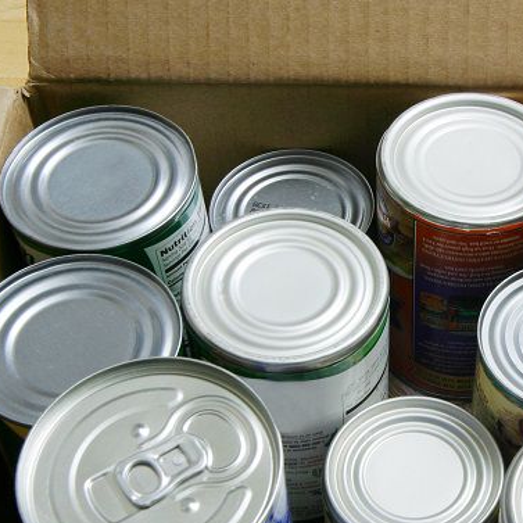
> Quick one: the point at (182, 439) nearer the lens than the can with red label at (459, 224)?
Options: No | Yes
Yes
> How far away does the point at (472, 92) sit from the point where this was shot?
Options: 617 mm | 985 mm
617 mm
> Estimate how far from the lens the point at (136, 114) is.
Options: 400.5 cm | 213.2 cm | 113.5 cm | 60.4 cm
60.4 cm
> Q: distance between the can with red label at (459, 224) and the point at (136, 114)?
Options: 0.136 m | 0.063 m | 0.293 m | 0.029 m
0.136 m
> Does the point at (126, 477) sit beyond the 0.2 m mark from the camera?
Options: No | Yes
Yes
